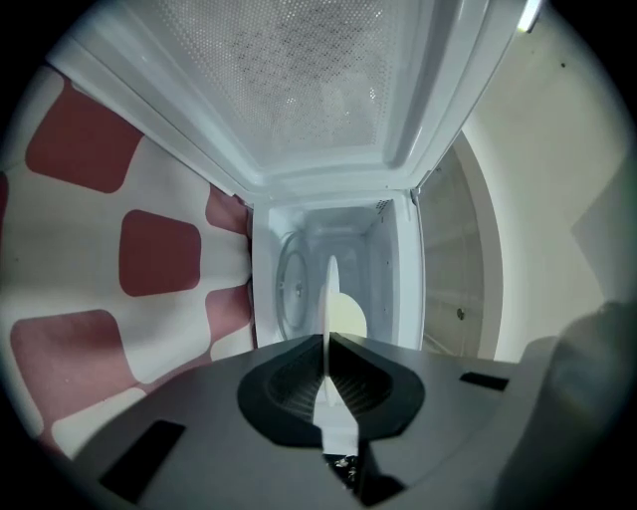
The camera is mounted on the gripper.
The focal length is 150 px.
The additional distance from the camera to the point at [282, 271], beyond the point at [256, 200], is 5.0 centimeters.
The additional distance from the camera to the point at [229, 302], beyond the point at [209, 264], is 2.7 centimeters.
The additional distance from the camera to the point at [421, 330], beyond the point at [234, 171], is 3.6 centimeters.
